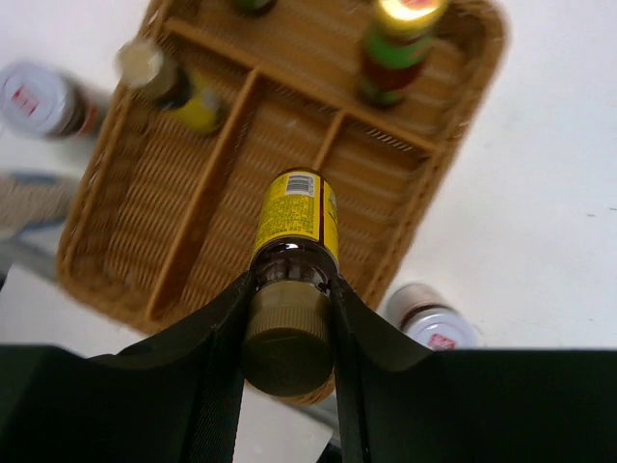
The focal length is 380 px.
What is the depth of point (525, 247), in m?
0.385
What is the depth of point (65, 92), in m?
0.306
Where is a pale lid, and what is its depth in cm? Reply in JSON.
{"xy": [399, 16], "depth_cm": 18.8}
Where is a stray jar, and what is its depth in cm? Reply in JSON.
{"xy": [287, 362], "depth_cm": 10.6}
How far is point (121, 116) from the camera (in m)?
0.339
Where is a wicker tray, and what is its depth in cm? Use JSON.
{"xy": [161, 227], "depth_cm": 40.2}
